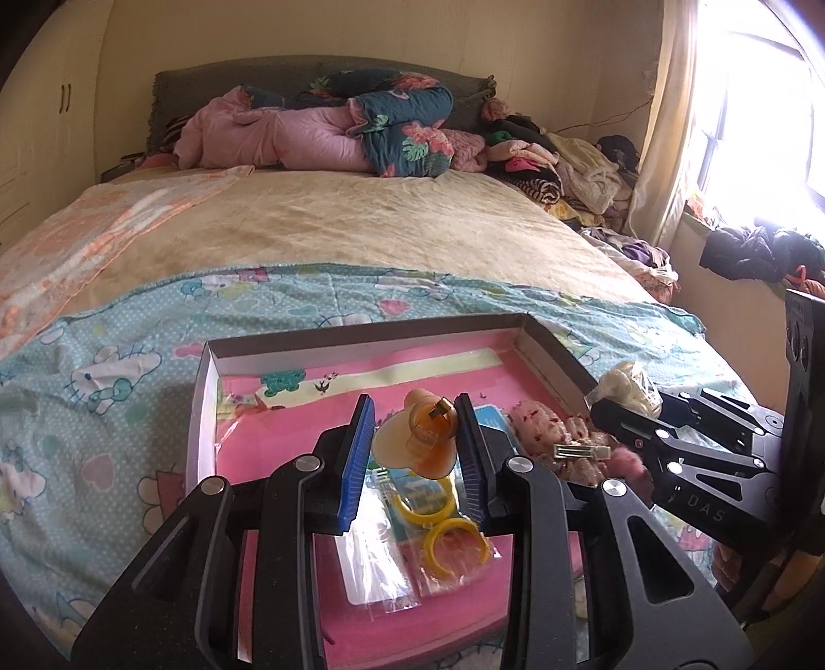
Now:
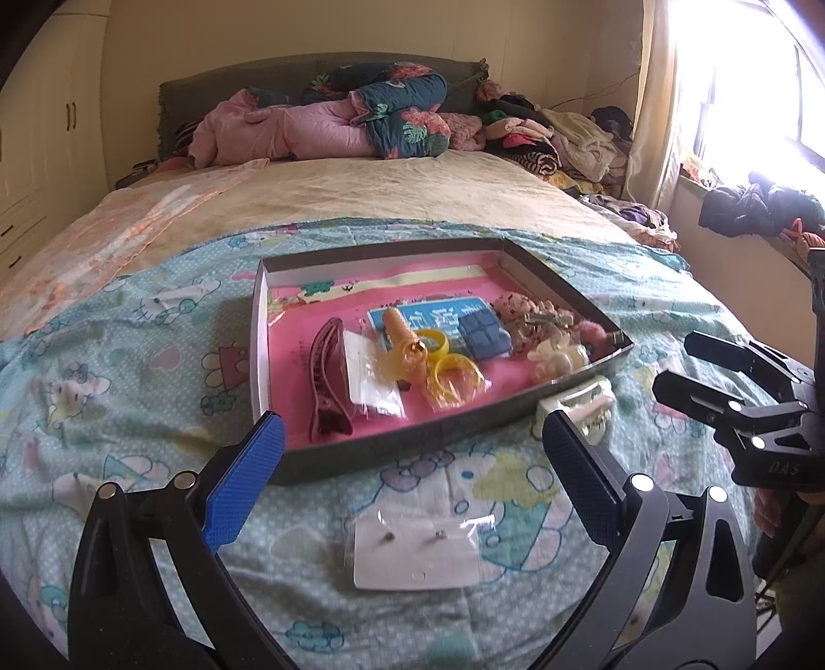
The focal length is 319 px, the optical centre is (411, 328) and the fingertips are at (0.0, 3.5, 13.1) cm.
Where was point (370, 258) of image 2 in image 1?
[353, 343]
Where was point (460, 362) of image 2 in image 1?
[464, 526]
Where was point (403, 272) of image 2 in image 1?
[397, 362]
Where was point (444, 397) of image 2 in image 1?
[437, 577]
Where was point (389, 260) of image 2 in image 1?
[379, 344]
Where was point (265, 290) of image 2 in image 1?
[213, 384]
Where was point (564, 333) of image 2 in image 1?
[597, 469]
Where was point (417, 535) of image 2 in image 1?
out of view
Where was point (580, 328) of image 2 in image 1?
[615, 457]
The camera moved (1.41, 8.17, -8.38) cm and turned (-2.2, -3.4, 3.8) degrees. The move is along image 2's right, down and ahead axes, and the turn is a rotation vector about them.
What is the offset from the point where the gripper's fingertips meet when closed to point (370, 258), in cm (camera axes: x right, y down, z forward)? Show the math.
In image 1: (353, 343)
Lens distortion: small
Without the rotation = (353, 343) rotated by (2.2, 3.4, -3.8) degrees = (373, 334)
Shift in y = 334 - 258 = 76 px
Pixels from centre = 334 - 328 = 6 px
Depth = (focal length · move down - pixels from centre · move ahead) / shift = (319 · 8.17 - 6 · (-8.38)) / 76 = (2606.23 - (-50.28)) / 76 = 2656.51 / 76 = 35.0 cm
Right of the camera ≈ -4.6 cm
Down from the camera ≈ -7.9 cm
From the fingertips = (right, down, depth) - fingertips = (-4.6, -7.9, 35.0) - (0.0, 3.5, 13.1) = (-4.6, -11.4, 21.9) cm
Would the fingertips close on that exact spot? no
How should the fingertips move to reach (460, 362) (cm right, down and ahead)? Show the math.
In image 1: (464, 526)
Lens distortion: too large to triangulate
Estimated depth ≈ 23.4 cm
Right of the camera = (x - centre x) · depth / focal length = (460 - 411) · 23.4 / 319 = 3.6 cm
Down from the camera = (y - centre y) · depth / focal length = (362 - 328) · 23.4 / 319 = 2.5 cm
From the fingertips = (right, down, depth) - fingertips = (3.6, 2.5, 23.4) - (0.0, 3.5, 13.1) = (3.6, -1.0, 10.3) cm
Would the fingertips close on that exact spot? no
